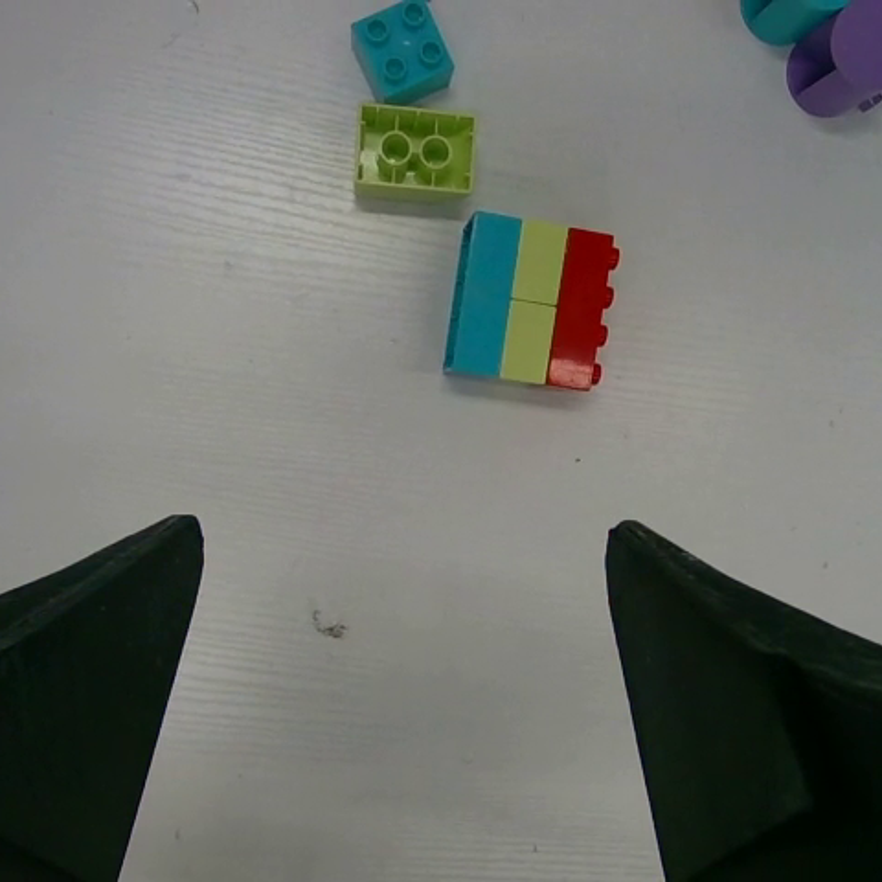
<question>If the small teal brick at (401, 50) drifted to the left in the image and the yellow-green brick at (544, 239) didn't move, would the two get closer horizontally?</question>
<answer>no</answer>
<question>To drag a cursor across this photo from the yellow-green brick at (544, 239) to the small teal brick at (401, 50), which way would you move the mouse, right or left?</question>
<answer>left</answer>
